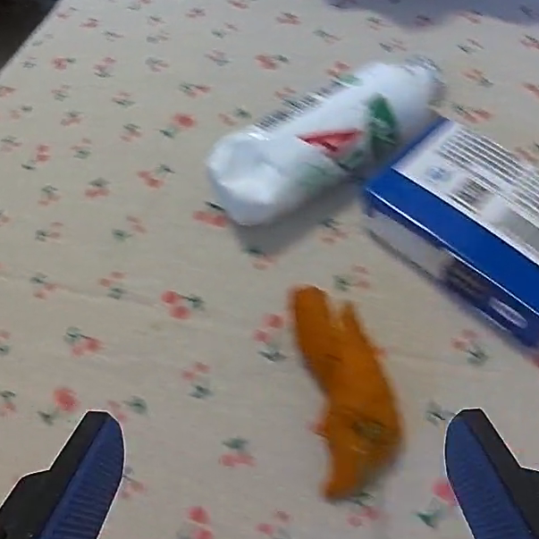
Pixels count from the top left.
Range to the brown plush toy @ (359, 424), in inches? Depth: 6.8 in.
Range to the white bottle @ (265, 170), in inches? Depth: 8.6 in.
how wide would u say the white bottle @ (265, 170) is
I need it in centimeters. I'd put it at 3.9 cm.
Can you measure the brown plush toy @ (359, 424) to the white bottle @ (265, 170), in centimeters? Roughly 10.7 cm.
